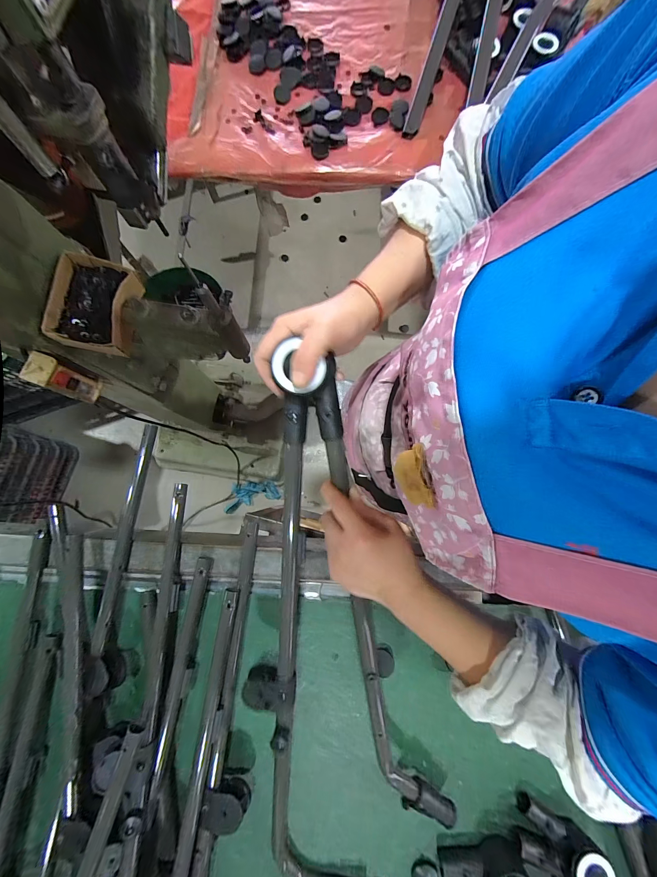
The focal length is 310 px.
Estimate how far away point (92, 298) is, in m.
0.44
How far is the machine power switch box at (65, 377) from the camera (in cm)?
53.9
